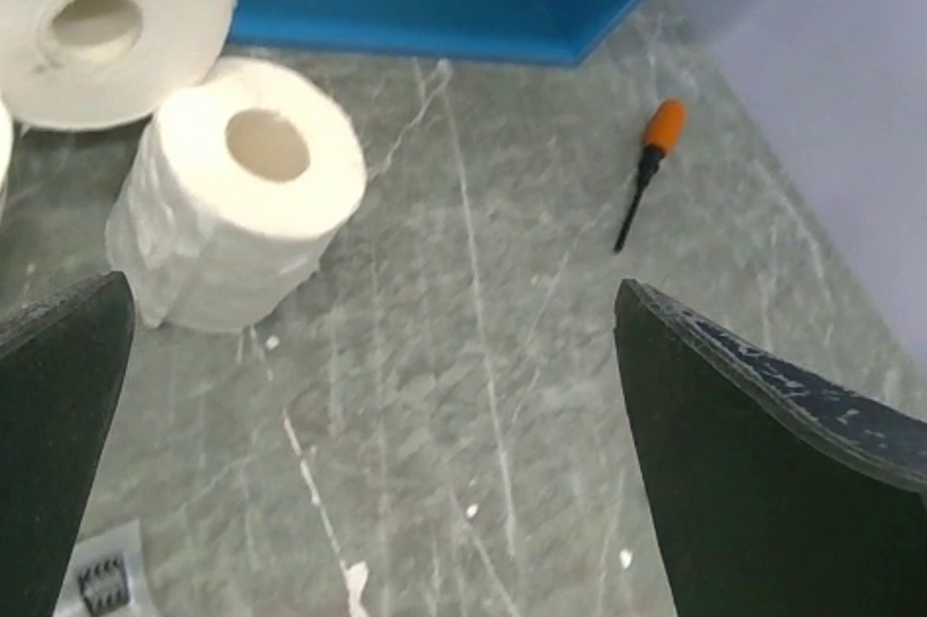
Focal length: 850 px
fingertip plane to the loose rolls:
15.7 centimeters
left or right the loose rolls:
Left
